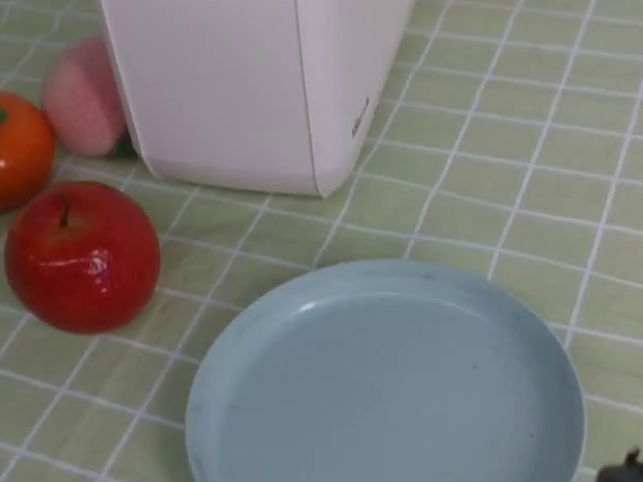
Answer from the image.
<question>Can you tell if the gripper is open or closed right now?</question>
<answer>No, too little of the gripper is in view to tell whether it is open or closed.</answer>
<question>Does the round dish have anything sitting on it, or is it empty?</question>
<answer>The part of the dish in view is empty.</answer>
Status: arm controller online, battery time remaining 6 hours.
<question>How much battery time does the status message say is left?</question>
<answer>The status message says 6 hours of battery time remain.</answer>
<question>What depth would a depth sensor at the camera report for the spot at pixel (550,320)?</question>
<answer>about 49.3 cm</answer>
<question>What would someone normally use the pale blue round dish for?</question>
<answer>Serving or holding food</answer>
